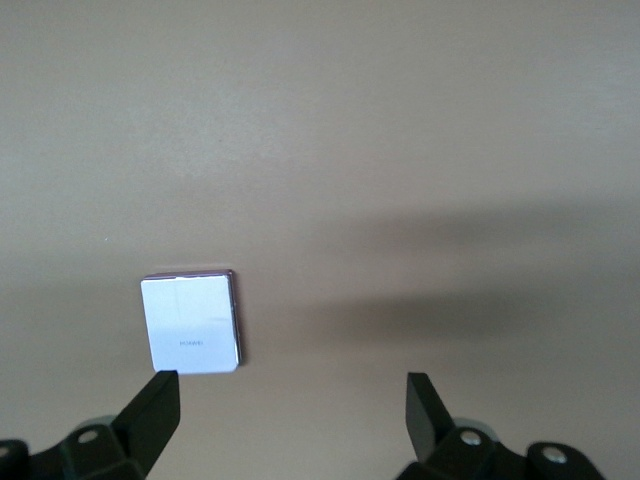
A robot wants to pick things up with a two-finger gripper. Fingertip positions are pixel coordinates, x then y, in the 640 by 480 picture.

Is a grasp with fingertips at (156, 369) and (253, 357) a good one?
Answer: Yes

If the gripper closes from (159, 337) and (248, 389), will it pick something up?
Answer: No

